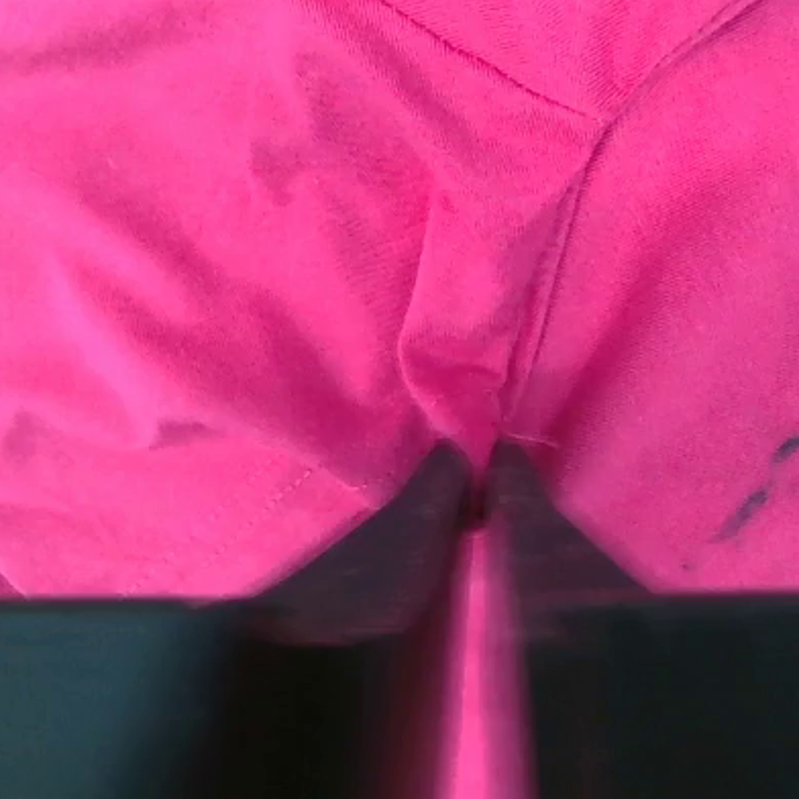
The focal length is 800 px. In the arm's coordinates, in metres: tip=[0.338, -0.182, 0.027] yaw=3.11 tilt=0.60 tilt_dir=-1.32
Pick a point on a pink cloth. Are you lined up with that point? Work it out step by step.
Pink cloth: at (270, 178)
Spot straight below the gripper: (487, 443)
Error right in the image ≈ -0.039 m
Error up in the image ≈ 0.050 m
Image right, in the arm's axes = (cos(yaw), sin(yaw)) = (cos(3.11), sin(3.11)) = (-1.000, 0.032)
Image up, in the arm's axes = (-sin(yaw), cos(yaw)) = (-0.032, -1.000)
Move = error right * image right + error up * image up = -0.039 * (-1.000, 0.032) + 0.050 * (-0.032, -1.000) = (0.037, -0.051) m
New position = tip + move = (0.338, -0.182) + (0.037, -0.051) = (0.375, -0.233) m
Length of the move = sqrt(0.037^2 + (-0.051)^2) = 0.063 m
Lined up (within 0.02 m)? 0.063 >= 0.02, so no
